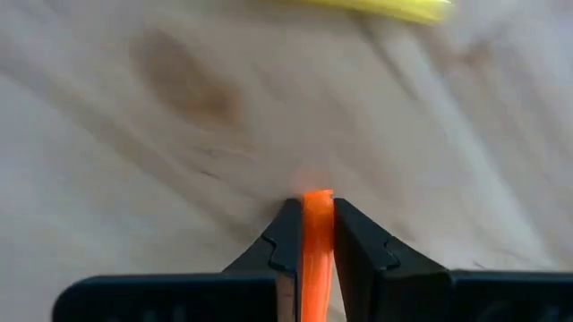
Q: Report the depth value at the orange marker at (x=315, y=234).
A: 94 millimeters
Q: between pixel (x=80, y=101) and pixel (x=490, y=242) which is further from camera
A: pixel (x=490, y=242)
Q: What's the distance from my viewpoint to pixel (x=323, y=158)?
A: 98 millimeters
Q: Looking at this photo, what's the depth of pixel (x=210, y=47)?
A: 79 millimeters
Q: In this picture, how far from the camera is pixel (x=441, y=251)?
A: 126 millimeters
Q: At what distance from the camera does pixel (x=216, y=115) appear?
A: 85 millimeters
